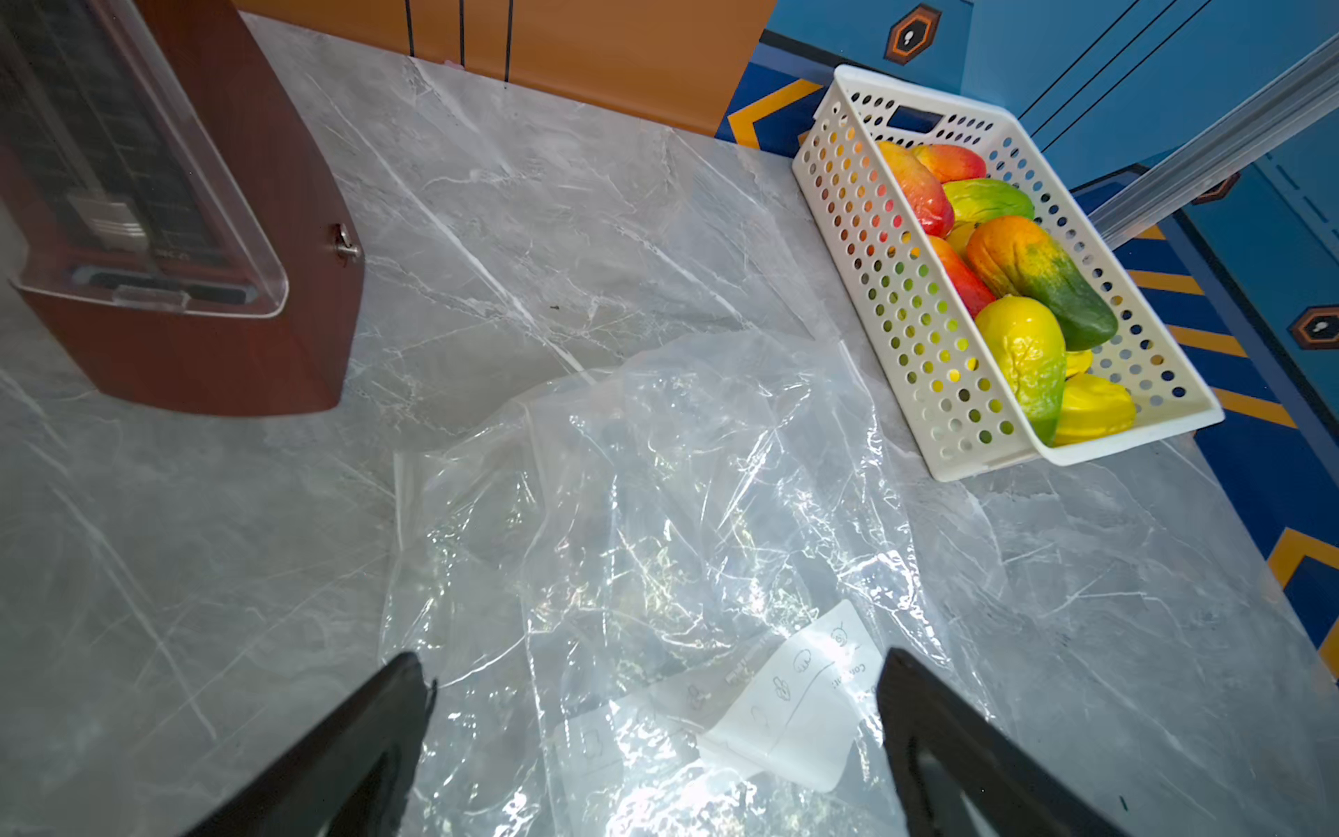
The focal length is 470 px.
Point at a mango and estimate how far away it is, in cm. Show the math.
Location: (923, 190)
Edge pixels: (899, 146), (946, 233)
Span in pixels = √((946 − 899)² + (233 − 146)²) = 99 px
Real span ≈ 9.0 cm
Distance = focal length × real span / span in pixels = 470 × 9.0 / 99 = 42.7 cm
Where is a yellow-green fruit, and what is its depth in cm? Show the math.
Location: (1020, 329)
Edge pixels: (1003, 298), (1061, 404)
Span in pixels = √((1061 − 1003)² + (404 − 298)²) = 121 px
Real span ≈ 8.5 cm
Distance = focal length × real span / span in pixels = 470 × 8.5 / 121 = 33.0 cm
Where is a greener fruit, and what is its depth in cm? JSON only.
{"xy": [1020, 263], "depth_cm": 37.1}
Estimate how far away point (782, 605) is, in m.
0.275
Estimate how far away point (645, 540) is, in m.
0.264
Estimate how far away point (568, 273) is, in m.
0.323
